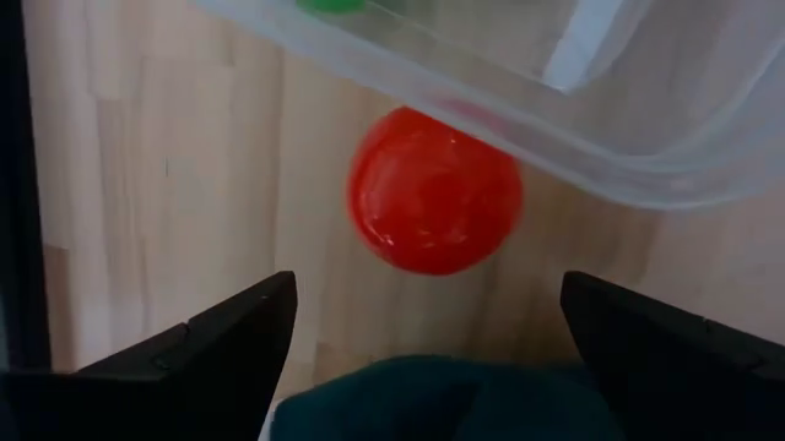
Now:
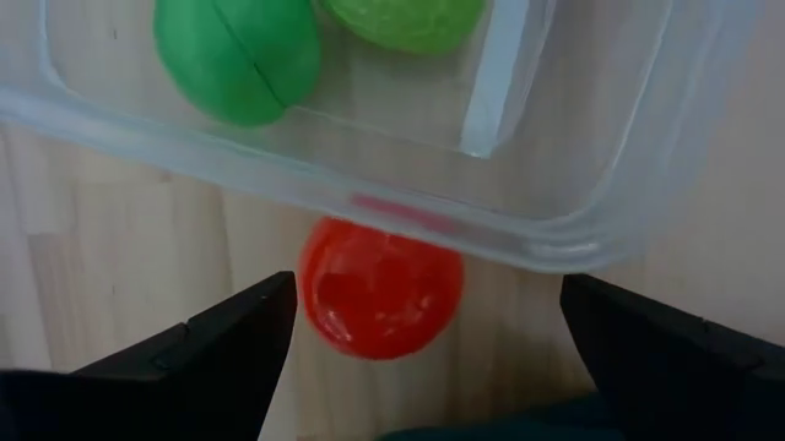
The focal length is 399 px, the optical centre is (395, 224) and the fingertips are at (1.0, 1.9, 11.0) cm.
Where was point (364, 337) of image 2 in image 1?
[405, 246]
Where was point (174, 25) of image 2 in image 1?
out of view
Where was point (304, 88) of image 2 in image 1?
out of view
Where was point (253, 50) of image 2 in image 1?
out of view
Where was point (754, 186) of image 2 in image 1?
out of view
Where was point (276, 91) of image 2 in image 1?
out of view
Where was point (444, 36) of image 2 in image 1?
out of view
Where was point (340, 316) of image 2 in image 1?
[384, 222]
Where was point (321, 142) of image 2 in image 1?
[399, 41]
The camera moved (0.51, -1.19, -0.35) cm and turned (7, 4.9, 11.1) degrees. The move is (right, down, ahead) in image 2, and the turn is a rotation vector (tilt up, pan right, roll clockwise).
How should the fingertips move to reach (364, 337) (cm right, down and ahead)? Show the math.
Match in image 1: (405, 246)
Lens distortion: small
With the camera's turn undone = (405, 246) rotated by (-7, -4.9, -11.1) degrees = (380, 296)
Disparity in y = 296 - 337 = -41 px
Pixels from centre = 296 - 224 = 72 px
Depth = (focal length * move down - pixels from centre * move ahead) / disparity = (399 * (-1.19) - 72 * (-0.35)) / (-41) = (-474.81 - (-25.2)) / (-41) = -449.61 / (-41) = 11.0 cm
Right of the camera = (x - centre x) * depth / focal length = (364 - 395) * 11.0 / 399 = -0.9 cm
Down from the camera = (y - centre y) * depth / focal length = (337 - 224) * 11.0 / 399 = 3.1 cm
From the fingertips = (right, down, depth) - fingertips = (-0.9, 3.1, 11.0) - (1.0, 1.9, 11.0) = (-1.9, 1.2, 0.0) cm
If I closed now, would that point be between the fingertips? maybe
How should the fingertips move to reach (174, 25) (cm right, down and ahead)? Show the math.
Match in image 1: out of view, so can't triangulate
Depth by eye ~ 9.9 cm
Right of the camera ~ -5.6 cm
Down from the camera ~ -5.1 cm
From the fingertips = (right, down, depth) - fingertips = (-5.6, -5.1, 9.9) - (1.0, 1.9, 11.0) = (-6.6, -7.0, -1.1) cm
If I closed now, would that point be between the fingertips? no
